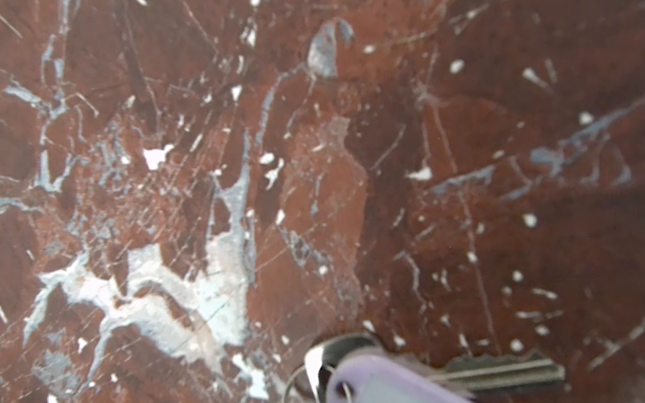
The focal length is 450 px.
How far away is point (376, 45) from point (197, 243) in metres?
0.063

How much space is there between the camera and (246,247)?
11.0 cm

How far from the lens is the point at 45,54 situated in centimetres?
12.4

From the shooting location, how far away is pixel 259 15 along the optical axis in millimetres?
100

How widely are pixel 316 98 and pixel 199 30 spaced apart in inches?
1.33

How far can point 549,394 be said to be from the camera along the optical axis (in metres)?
0.090

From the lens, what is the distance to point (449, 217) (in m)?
0.092

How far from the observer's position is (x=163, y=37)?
0.359 feet

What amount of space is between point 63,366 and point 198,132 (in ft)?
0.280

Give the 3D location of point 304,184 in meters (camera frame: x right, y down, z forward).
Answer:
(-0.004, -0.004, 0.102)

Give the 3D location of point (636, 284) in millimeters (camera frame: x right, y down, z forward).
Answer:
(57, 14, 82)

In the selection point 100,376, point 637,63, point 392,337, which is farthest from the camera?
point 100,376

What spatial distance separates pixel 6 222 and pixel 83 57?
5.8 cm

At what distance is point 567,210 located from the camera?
0.084m

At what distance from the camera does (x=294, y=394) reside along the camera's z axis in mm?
111

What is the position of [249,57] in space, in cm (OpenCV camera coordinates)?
(-1.7, -3.1, 10.2)

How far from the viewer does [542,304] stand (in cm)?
8.8

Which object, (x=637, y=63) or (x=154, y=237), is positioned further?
(x=154, y=237)

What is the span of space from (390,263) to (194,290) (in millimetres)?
53

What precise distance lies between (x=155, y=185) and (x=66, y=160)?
0.103ft

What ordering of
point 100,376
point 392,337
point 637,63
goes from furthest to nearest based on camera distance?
point 100,376 > point 392,337 > point 637,63

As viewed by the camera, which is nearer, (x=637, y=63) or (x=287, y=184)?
(x=637, y=63)

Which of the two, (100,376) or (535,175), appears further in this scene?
(100,376)
